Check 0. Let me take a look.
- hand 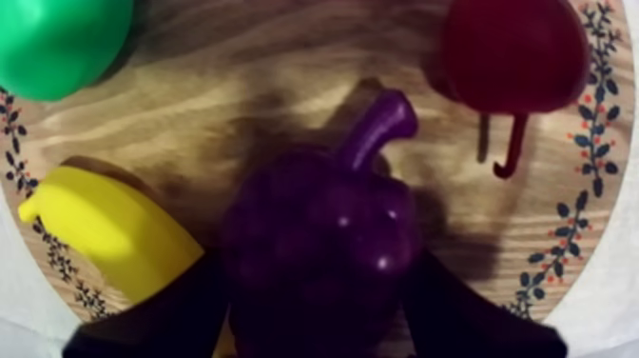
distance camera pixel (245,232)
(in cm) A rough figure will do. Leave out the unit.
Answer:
10
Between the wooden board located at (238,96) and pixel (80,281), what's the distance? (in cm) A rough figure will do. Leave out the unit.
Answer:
13
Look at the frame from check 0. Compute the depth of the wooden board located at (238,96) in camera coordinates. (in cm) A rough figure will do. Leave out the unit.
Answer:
13
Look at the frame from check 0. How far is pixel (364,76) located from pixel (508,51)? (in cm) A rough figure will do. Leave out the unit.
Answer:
5
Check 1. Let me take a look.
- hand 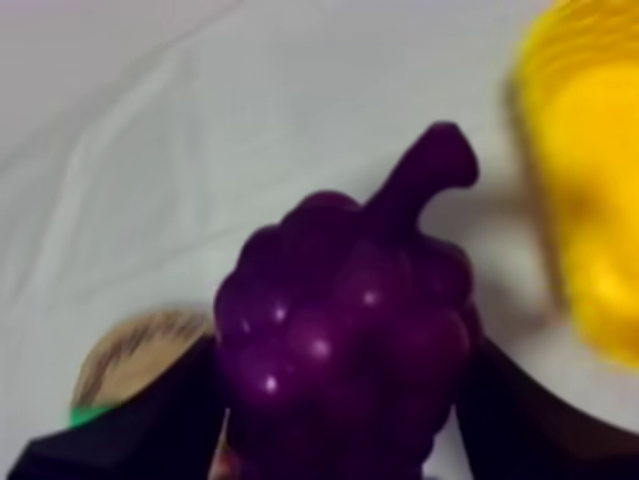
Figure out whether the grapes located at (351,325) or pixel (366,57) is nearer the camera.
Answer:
grapes located at (351,325)
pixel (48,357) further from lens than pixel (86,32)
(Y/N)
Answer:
Y
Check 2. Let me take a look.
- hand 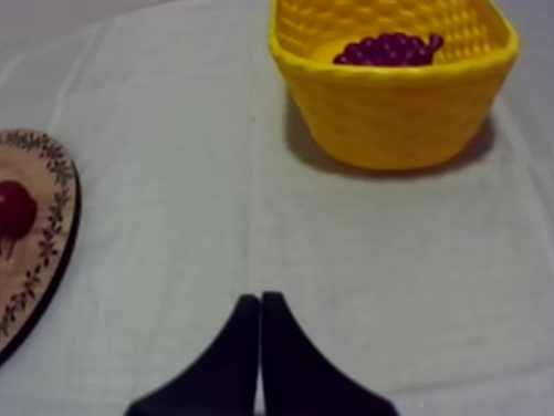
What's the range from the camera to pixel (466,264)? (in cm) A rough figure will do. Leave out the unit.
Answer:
27
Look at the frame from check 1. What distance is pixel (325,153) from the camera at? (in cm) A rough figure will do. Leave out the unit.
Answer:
39
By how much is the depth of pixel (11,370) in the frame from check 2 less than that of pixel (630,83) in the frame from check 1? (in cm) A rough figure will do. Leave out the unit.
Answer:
5
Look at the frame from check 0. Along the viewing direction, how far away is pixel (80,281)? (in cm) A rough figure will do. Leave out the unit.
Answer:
16
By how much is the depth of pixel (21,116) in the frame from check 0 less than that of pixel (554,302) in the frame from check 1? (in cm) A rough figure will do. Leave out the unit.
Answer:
19
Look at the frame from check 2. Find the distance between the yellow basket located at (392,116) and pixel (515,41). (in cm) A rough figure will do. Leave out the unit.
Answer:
11
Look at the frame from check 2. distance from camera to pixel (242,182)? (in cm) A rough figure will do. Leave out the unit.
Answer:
34
